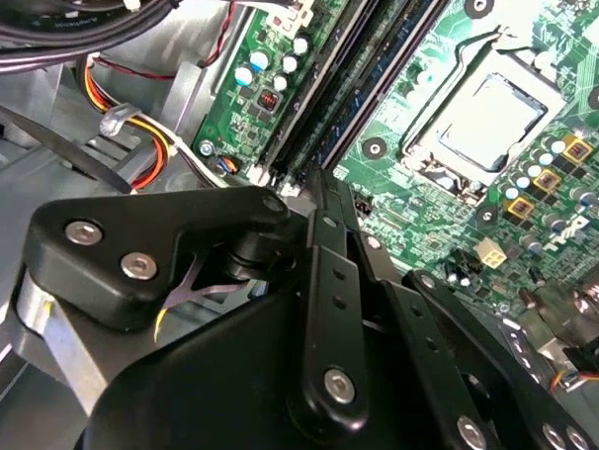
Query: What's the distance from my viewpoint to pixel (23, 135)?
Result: about 20.6 centimetres
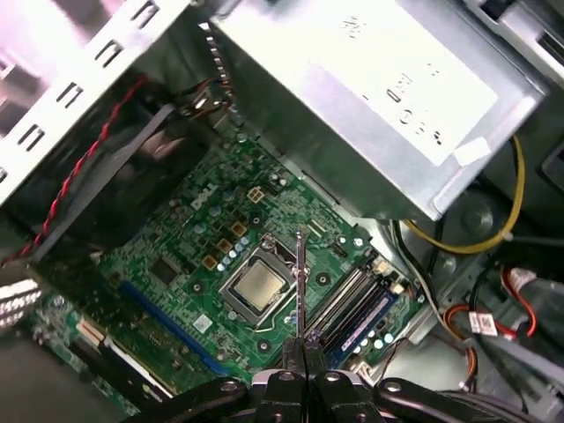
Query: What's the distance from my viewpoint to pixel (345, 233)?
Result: about 29.8 centimetres
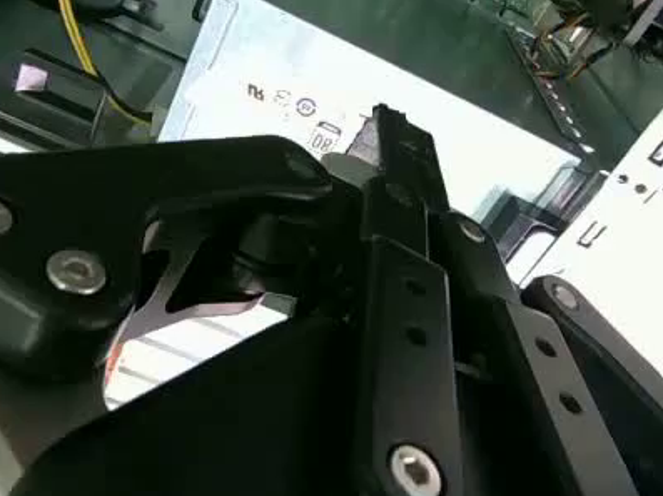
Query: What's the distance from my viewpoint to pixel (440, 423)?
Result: about 7.5 centimetres
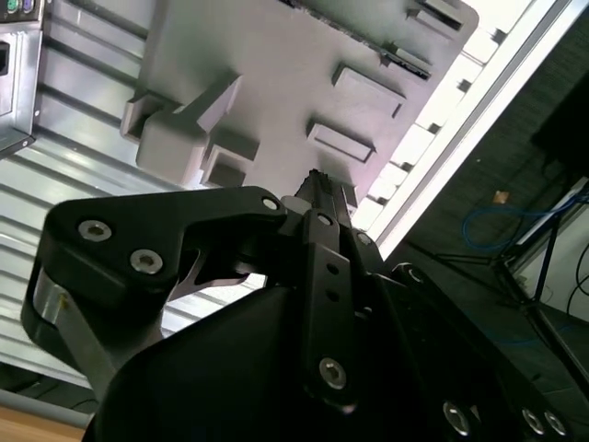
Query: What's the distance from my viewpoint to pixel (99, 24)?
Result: about 27.7 centimetres
